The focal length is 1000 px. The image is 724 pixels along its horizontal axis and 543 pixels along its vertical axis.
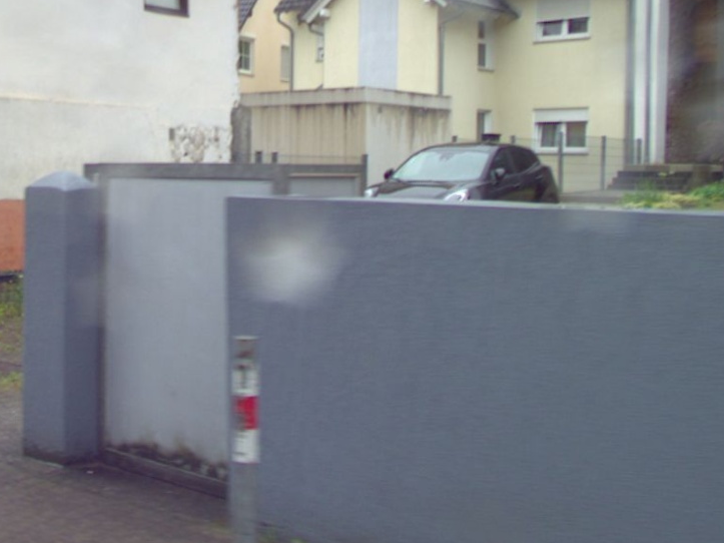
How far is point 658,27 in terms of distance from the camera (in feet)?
88.3

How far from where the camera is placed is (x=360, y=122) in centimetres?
1630

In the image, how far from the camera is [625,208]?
20785 millimetres

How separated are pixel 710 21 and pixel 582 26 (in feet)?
10.6

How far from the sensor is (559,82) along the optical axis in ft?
93.4

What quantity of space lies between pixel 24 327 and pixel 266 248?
6079 millimetres

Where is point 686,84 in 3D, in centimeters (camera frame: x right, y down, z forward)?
(816, -481, 2846)

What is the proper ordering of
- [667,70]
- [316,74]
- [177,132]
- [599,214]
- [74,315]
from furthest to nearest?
[316,74] → [667,70] → [599,214] → [177,132] → [74,315]

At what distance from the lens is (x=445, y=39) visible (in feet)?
88.4

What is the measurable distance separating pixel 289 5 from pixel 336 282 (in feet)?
97.7

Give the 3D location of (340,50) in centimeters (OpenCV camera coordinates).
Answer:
(-57, -601, 2833)

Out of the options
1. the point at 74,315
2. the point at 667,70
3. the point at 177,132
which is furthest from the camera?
the point at 667,70

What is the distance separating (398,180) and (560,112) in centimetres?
1463

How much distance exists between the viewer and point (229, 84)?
45.5ft

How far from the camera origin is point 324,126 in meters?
16.6

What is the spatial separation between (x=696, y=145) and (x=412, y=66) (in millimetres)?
7888

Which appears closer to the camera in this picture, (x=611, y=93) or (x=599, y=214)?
(x=599, y=214)

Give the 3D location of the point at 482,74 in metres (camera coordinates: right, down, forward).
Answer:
(3.19, -5.27, 28.68)

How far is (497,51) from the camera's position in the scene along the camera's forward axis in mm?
29290

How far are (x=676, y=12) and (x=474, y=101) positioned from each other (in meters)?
5.29

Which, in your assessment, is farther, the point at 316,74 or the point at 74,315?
the point at 316,74

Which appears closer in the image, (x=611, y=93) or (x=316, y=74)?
(x=611, y=93)

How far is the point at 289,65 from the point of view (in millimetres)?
33026
